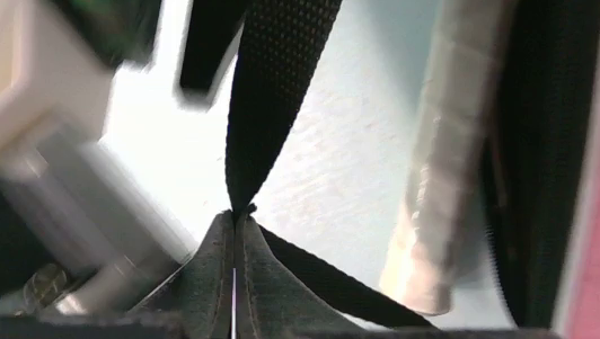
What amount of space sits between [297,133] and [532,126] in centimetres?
9.8

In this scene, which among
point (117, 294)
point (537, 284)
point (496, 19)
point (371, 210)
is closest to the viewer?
point (117, 294)

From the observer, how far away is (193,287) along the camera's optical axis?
8.7cm

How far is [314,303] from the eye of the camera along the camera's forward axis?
8.3 cm

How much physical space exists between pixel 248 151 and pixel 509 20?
0.387ft

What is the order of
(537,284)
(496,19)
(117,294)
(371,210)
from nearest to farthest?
1. (117,294)
2. (496,19)
3. (537,284)
4. (371,210)

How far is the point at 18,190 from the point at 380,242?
18.1cm

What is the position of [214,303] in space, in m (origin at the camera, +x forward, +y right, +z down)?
(0.080, -0.014, 0.022)

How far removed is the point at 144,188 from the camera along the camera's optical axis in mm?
274

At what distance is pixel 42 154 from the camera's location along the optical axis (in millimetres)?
82

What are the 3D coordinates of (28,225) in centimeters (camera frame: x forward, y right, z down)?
(7.8, -4.7, 1.0)

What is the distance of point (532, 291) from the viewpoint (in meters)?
0.211

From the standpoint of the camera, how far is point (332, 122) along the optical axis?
22.9 centimetres

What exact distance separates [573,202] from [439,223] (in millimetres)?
49

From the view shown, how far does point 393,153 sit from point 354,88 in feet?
0.111

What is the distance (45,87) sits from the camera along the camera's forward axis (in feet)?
0.272

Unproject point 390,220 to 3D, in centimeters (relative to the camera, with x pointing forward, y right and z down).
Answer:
(23.1, 4.1, 2.3)

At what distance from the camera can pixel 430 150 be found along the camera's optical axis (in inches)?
7.95

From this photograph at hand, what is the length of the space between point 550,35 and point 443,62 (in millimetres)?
38

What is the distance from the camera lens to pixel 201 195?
0.862 ft

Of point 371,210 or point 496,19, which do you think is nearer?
point 496,19

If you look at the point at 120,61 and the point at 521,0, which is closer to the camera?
the point at 120,61

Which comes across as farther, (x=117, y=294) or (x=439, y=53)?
(x=439, y=53)
